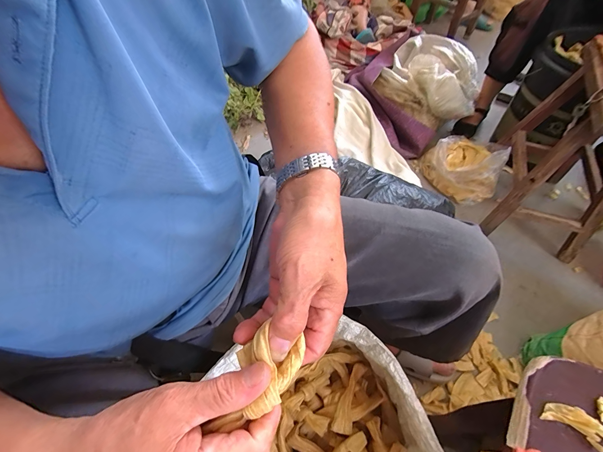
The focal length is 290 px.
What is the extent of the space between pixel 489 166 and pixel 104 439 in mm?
1144

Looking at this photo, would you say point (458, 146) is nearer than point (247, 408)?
No

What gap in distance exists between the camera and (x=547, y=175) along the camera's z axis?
73.8cm

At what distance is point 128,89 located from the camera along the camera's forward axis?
0.561 ft

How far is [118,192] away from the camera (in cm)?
20.4

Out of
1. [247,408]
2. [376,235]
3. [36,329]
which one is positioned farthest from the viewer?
[376,235]

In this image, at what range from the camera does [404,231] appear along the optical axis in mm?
337

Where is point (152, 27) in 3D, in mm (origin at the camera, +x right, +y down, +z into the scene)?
(-94, -125, 186)

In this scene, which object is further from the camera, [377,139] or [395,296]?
[377,139]

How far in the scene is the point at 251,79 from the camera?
0.29 meters

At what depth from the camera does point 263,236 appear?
0.39 metres

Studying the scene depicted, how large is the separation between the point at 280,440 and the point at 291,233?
0.33 m

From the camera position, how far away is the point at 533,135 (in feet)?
3.31

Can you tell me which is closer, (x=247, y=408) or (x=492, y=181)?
(x=247, y=408)

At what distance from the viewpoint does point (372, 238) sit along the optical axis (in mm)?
345

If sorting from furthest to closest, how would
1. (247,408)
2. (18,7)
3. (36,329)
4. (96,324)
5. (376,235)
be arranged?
(376,235) → (96,324) → (36,329) → (247,408) → (18,7)

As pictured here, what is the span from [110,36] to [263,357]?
8.30 inches

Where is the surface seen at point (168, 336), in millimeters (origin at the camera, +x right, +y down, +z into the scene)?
(-142, 117, 314)

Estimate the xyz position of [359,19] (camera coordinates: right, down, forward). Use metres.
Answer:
(0.295, -1.043, 1.486)

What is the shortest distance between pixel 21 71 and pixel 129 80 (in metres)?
0.05

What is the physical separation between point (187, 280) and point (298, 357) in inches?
5.28

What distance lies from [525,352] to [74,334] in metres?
0.89

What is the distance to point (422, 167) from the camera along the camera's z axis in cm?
107.5
